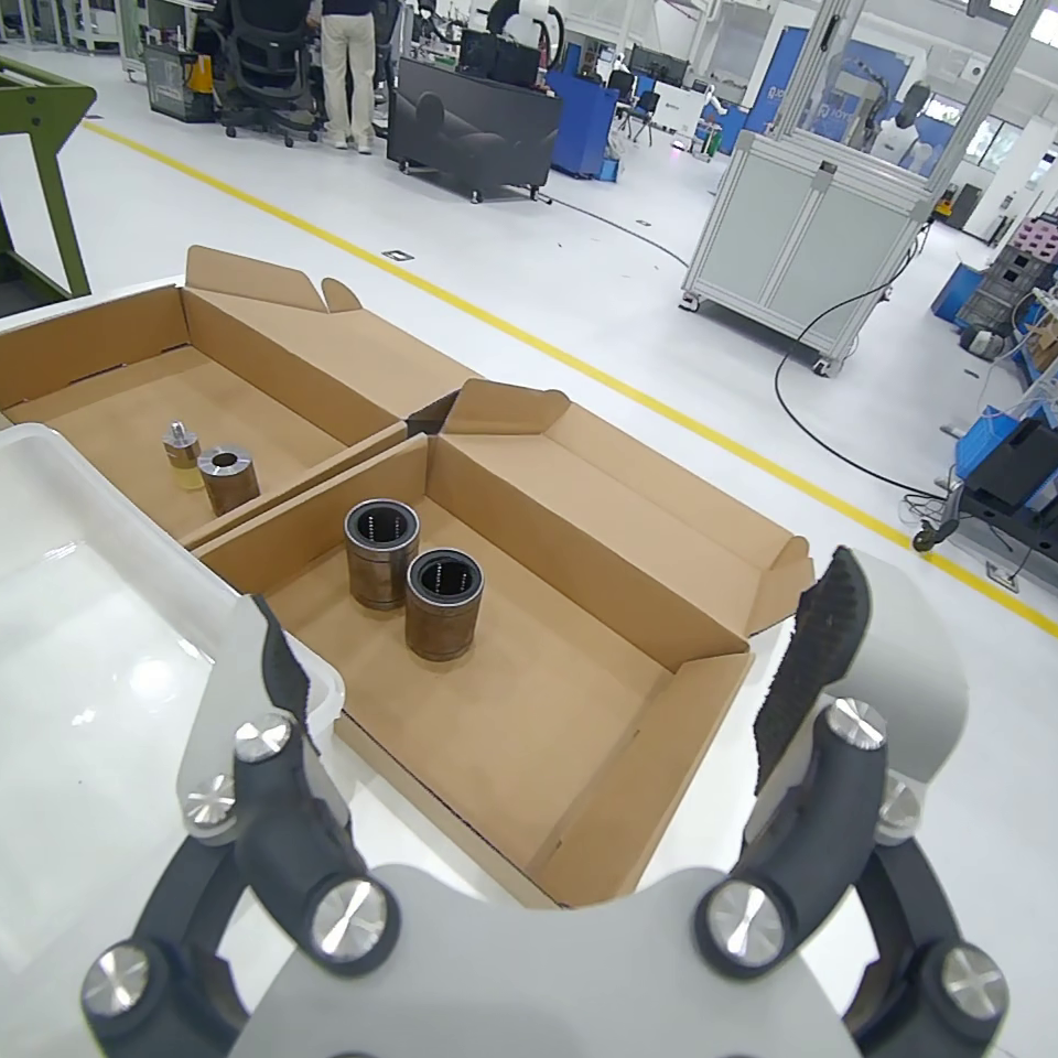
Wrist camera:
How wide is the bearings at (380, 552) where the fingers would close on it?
~1.8 in
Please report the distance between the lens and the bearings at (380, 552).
~14.4 in
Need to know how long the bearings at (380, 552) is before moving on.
~3.4 in
